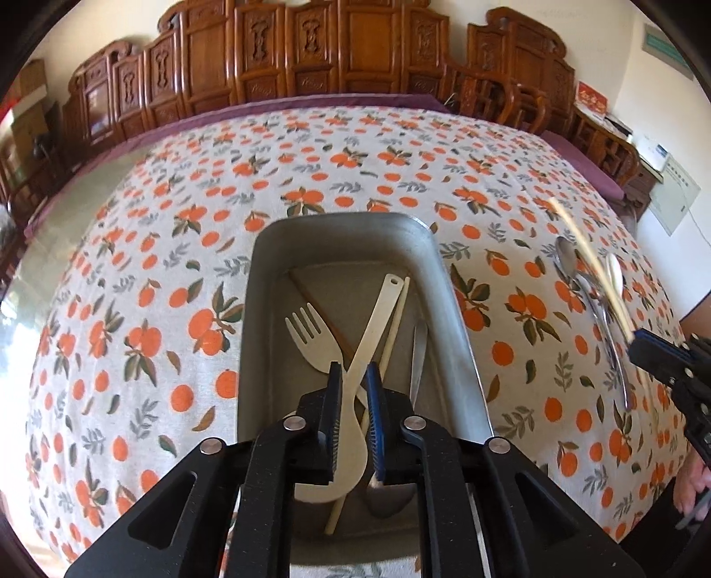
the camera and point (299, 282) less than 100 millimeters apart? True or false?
false

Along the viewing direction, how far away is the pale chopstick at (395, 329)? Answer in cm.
Estimated at 19.6 centimeters.

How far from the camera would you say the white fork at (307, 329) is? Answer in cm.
Around 18.0 centimeters.

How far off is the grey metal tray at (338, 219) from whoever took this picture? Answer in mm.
About 194 millimeters.

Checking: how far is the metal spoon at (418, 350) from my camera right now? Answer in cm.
Somewhere near 18.9 centimeters.

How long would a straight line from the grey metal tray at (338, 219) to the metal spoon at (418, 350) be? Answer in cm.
That's roughly 11.1 centimeters.

